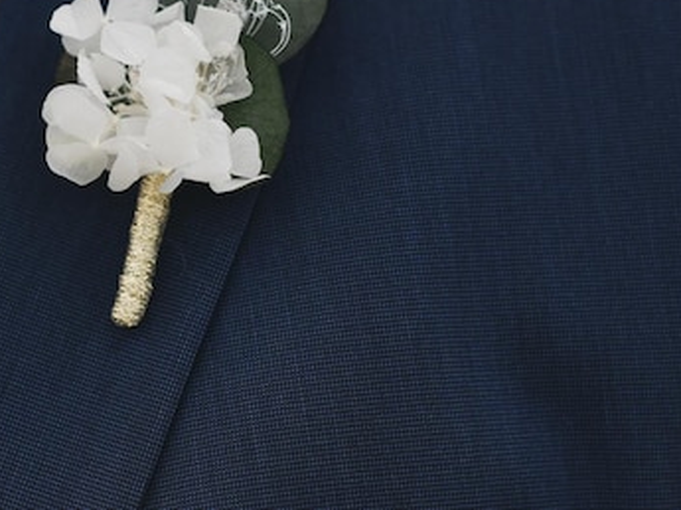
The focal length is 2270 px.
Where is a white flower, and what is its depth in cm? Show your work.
Pixel: (149, 93)
Endpoints: (58, 8), (249, 182)
Size in pixels = √((249 - 58)² + (182 - 8)²) = 258 px
Physical size ≈ 5.6 cm
Distance = focal length × physical size / size in pixels = 2270 × 5.6 / 258 = 49.3 cm
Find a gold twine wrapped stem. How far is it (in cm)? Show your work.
Pixel: (141, 252)
Endpoints: (127, 327), (158, 174)
Size in pixels = √((158 - 127)² + (327 - 174)²) = 156 px
Physical size ≈ 3.5 cm
Distance = focal length × physical size / size in pixels = 2270 × 3.5 / 156 = 50.9 cm
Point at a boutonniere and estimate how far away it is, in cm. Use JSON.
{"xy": [180, 80], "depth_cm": 48.5}
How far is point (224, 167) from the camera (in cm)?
48.8
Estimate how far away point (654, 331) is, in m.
0.525
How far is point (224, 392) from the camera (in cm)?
51.4
